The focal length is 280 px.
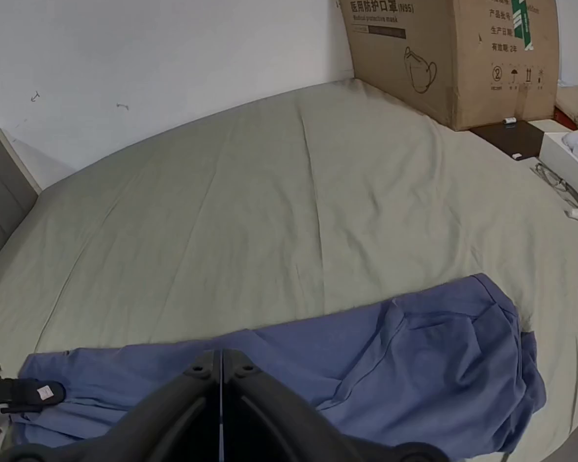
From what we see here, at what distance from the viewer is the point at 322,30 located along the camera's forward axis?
2.957ft

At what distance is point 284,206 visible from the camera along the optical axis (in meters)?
0.477

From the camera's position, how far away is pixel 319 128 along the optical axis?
27.30 inches

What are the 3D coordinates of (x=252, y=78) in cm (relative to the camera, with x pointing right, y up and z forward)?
(-11.0, 58.2, 95.8)

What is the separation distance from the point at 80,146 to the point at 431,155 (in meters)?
1.237

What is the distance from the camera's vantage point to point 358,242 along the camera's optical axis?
1.291ft

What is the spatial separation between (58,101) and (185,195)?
823mm

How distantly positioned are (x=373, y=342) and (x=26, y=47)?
1.371 metres

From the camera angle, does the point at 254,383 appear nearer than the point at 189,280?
Yes

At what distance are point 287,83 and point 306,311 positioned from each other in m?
0.953

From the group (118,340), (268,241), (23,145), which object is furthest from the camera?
(23,145)

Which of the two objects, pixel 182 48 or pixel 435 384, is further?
pixel 182 48

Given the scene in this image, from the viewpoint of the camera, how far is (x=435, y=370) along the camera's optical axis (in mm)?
246

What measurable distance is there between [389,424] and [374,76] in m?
1.008

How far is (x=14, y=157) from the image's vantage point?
770mm

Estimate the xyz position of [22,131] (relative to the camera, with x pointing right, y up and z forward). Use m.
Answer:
(-1.105, 0.459, 0.754)

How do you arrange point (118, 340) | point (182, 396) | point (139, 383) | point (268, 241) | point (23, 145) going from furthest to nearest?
point (23, 145), point (268, 241), point (118, 340), point (139, 383), point (182, 396)

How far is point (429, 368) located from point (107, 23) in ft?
4.044

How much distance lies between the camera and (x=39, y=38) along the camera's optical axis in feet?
1.875

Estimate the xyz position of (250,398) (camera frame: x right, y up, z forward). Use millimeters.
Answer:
(-9, -49, 72)

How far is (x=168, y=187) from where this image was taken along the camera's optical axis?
0.614m

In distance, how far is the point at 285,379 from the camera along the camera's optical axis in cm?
26.5

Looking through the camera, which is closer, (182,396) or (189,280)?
(182,396)
